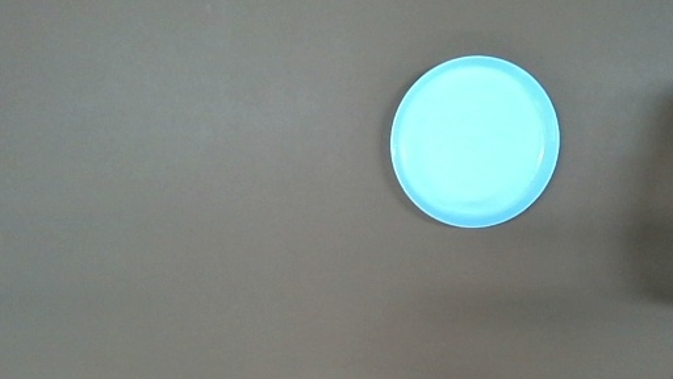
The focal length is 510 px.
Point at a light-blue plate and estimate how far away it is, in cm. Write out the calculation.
Pixel: (476, 129)
Edges: (475, 55), (475, 227)
Apparent size = 227 - 55 = 172 px
Actual size ~ 18.5 cm
Distance = focal length * actual size / apparent size = 510 * 18.5 / 172 = 54.9 cm
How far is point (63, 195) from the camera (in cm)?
59.5
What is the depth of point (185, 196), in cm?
59.4
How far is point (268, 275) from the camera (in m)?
0.610
